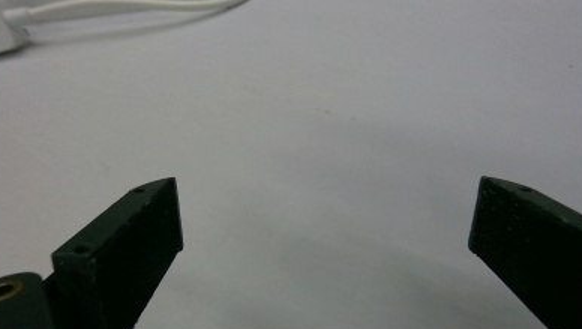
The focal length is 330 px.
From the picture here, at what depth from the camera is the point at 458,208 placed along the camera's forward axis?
13.0 centimetres

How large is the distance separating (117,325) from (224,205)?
8.1 cm

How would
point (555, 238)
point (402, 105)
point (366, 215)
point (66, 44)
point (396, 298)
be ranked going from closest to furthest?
point (555, 238)
point (396, 298)
point (366, 215)
point (402, 105)
point (66, 44)

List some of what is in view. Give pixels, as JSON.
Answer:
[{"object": "cable", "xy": [129, 5]}]

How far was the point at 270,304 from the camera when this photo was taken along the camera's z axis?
0.116 metres

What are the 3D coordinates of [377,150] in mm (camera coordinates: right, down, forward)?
(40, -6, 152)

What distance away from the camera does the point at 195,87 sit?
198 mm

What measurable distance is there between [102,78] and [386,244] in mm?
203

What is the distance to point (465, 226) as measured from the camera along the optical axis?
125mm

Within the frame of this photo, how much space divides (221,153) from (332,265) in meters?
0.077

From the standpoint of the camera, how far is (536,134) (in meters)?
0.147

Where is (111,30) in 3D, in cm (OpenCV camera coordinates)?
(-13.8, -10.3, 25.3)

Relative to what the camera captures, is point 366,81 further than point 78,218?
Yes

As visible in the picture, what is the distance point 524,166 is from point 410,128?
50 millimetres

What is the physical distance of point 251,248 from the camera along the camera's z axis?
130 mm

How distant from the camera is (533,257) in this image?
73 mm

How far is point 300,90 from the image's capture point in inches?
7.25

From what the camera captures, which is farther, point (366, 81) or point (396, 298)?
point (366, 81)
